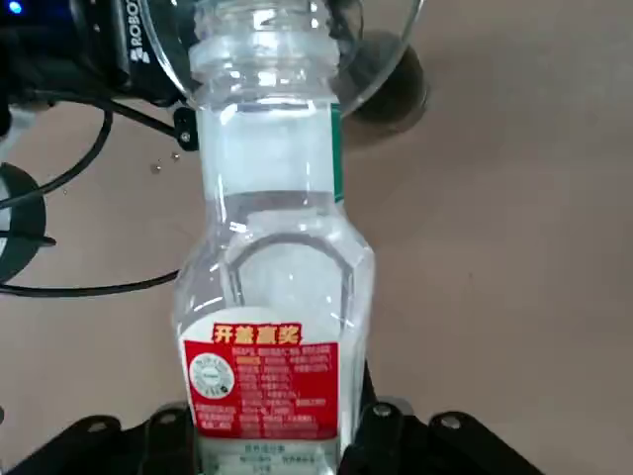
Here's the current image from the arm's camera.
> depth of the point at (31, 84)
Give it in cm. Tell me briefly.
19.5cm.
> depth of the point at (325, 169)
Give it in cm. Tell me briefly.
10.5cm.
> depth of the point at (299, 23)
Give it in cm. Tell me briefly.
9.9cm.
